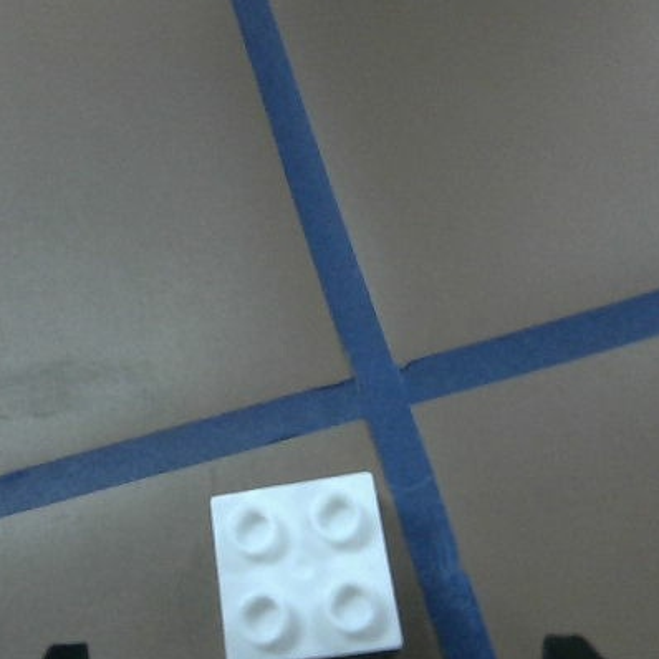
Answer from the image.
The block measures three centimetres across.
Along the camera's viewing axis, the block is fourteen centimetres out.
